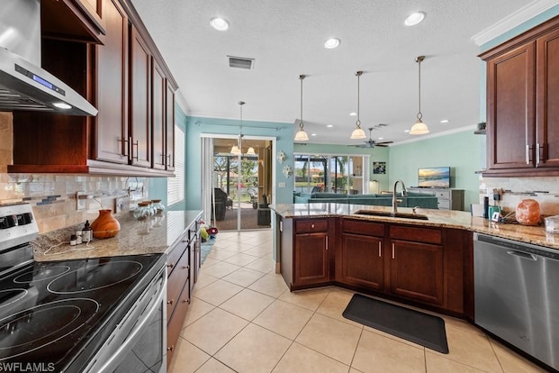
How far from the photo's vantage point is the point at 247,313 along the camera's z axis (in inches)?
87.8

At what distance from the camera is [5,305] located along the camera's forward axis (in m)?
0.78

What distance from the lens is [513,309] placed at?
1.66 metres

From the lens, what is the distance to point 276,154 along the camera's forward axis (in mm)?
5581

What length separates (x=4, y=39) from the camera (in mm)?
808

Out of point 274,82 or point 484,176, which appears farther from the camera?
point 274,82

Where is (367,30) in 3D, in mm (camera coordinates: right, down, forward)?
(883, -1564, 2256)

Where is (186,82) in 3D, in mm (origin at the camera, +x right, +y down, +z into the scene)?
(-1447, -1622, 3531)

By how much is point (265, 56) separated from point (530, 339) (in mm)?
3476

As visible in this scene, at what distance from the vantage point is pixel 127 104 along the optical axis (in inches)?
61.7

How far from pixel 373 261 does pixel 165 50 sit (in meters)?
3.38

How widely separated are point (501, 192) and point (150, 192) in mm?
4172

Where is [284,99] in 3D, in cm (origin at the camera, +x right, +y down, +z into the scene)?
(10, -163, 425)

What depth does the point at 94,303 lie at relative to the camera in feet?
2.65

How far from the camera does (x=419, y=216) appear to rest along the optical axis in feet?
8.07

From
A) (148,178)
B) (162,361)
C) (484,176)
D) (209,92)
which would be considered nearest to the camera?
(162,361)

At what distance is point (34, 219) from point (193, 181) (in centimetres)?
417

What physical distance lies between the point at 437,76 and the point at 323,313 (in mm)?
3614

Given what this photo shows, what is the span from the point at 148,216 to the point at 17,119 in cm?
141

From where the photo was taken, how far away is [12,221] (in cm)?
106

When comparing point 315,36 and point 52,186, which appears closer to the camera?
point 52,186

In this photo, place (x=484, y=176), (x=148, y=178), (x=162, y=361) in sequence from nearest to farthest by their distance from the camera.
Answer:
1. (x=162, y=361)
2. (x=484, y=176)
3. (x=148, y=178)
